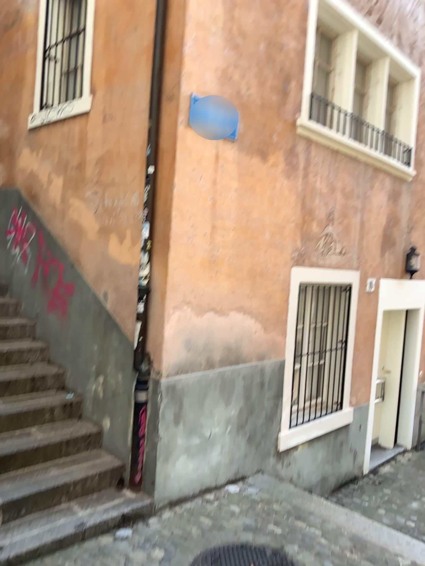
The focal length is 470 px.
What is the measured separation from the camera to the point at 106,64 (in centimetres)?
389

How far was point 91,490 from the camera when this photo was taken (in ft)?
10.9

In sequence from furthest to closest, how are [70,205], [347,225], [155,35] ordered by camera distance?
[347,225] > [70,205] > [155,35]

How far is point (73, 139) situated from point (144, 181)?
43.6 inches

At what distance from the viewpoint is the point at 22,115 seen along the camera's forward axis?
482cm

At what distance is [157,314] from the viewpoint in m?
3.36

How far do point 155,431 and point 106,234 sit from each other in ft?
5.18

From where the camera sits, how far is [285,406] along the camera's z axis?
450 centimetres

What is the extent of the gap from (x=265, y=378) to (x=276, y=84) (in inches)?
101

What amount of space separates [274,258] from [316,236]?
73 cm

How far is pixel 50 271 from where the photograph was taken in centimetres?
439

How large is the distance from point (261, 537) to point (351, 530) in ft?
2.33

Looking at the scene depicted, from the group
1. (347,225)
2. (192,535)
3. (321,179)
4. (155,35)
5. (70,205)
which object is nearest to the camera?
(192,535)

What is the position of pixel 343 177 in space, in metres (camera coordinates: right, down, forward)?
(1.34, -1.08, 4.88)

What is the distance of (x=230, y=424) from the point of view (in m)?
3.94

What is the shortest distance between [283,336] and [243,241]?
3.47 ft

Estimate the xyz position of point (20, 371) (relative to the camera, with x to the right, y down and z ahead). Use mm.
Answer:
(-1588, 740, 3869)

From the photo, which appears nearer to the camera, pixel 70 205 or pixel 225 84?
pixel 225 84

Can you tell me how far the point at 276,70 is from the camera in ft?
13.2

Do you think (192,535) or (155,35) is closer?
(192,535)

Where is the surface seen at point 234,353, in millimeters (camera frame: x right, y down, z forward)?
(178, 608, 3955)

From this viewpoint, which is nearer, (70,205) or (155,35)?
(155,35)

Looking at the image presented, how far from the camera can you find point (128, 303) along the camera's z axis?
3.60 metres
